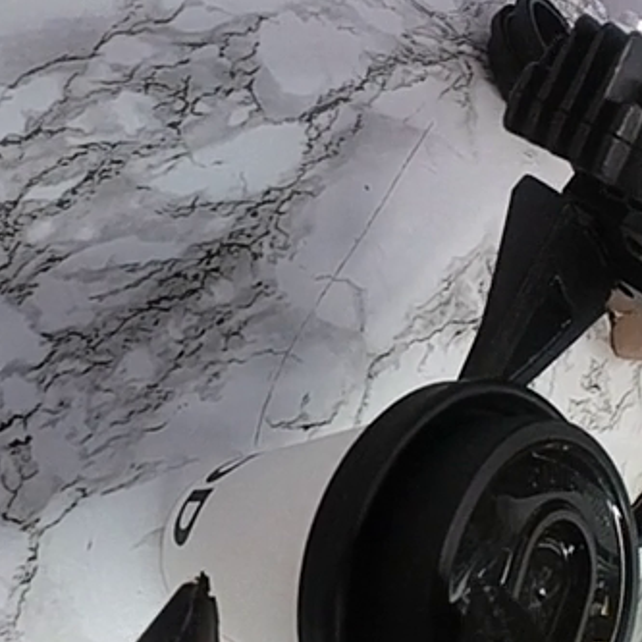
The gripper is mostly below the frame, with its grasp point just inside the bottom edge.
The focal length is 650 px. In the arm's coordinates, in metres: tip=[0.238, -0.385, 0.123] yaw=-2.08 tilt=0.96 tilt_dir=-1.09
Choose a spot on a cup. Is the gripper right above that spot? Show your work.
Cup: pixel (344, 546)
Going straight down, the gripper lands at: (336, 612)
Offset right in the image ≈ 0.001 m
Offset up in the image ≈ 0.011 m
Image right, in the arm's axes = (cos(yaw), sin(yaw)) = (cos(-2.08), sin(-2.08)) = (-0.487, -0.873)
Image up, in the arm's axes = (-sin(yaw), cos(yaw)) = (0.873, -0.487)
Move = offset right · image right + offset up · image up = 0.001 · (-0.487, -0.873) + 0.011 · (0.873, -0.487) = (0.009, -0.006) m
New position = tip + move = (0.238, -0.385) + (0.009, -0.006) = (0.247, -0.391) m
Distance to move = √(0.009² + (-0.006)²) = 0.011 m
Lined up (within 0.02 m)? 0.011 < 0.02, so yes
